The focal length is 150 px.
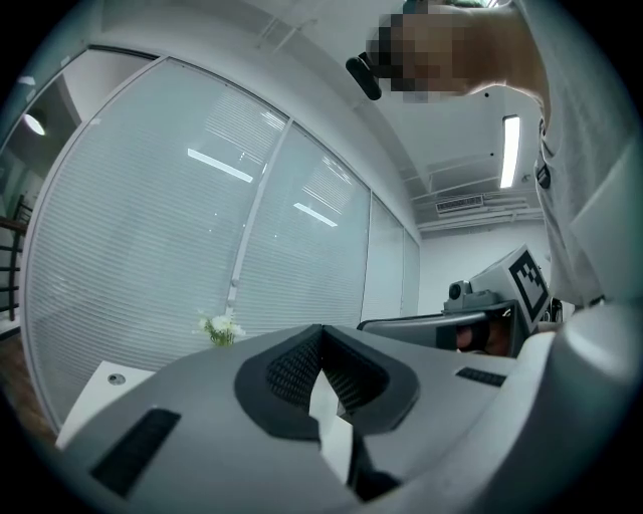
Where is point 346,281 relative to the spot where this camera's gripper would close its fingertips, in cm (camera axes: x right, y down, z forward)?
(19.4, 13.7, 108.0)

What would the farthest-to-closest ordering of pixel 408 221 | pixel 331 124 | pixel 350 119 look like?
pixel 408 221 → pixel 350 119 → pixel 331 124

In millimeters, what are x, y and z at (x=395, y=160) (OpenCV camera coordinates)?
(1315, -1732, 2243)

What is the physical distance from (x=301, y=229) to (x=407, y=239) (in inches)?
84.62

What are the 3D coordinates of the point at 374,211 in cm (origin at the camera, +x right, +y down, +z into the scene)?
(59.4, -52.0, 159.2)

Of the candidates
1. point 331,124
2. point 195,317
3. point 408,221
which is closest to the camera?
point 195,317

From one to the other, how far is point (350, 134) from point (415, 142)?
1164 mm

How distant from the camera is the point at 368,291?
4.586 feet

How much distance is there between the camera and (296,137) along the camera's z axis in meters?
0.945

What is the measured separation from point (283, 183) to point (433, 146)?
243.5cm

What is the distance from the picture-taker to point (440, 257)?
8.976 feet

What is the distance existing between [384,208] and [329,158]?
99.8cm

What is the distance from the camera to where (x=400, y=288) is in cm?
199.7

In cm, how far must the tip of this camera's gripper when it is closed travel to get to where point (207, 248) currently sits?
70.8

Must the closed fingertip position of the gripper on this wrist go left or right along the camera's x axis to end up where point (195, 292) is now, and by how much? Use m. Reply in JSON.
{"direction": "left", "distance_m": 0.552}

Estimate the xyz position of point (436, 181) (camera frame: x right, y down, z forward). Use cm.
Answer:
(217.4, -144.6, 225.9)

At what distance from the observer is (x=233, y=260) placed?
665mm

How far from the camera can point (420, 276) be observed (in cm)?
286.8

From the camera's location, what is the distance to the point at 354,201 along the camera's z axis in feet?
4.434

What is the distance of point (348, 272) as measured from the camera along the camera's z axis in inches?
47.73

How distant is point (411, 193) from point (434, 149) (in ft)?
3.642

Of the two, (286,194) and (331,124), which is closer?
(286,194)

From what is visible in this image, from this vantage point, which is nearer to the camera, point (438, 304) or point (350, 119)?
point (350, 119)

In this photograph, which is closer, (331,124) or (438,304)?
(331,124)

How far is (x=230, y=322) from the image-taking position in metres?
0.457

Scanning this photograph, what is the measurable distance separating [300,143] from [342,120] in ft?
2.766

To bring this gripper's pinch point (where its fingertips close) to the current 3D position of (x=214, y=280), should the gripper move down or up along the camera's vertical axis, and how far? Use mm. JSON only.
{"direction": "down", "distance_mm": 49}
